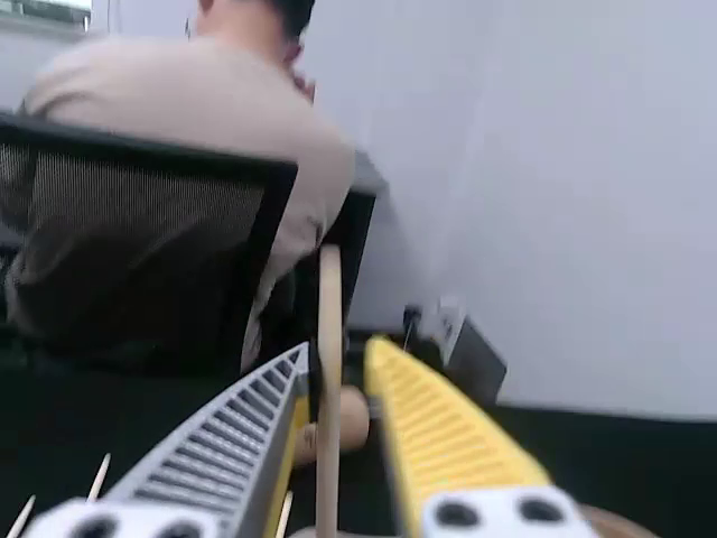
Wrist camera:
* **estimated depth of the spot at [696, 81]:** 0.76 m
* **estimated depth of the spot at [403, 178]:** 1.53 m
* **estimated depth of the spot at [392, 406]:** 0.11 m
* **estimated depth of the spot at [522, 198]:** 1.18 m
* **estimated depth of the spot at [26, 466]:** 0.42 m
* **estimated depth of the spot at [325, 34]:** 1.43 m
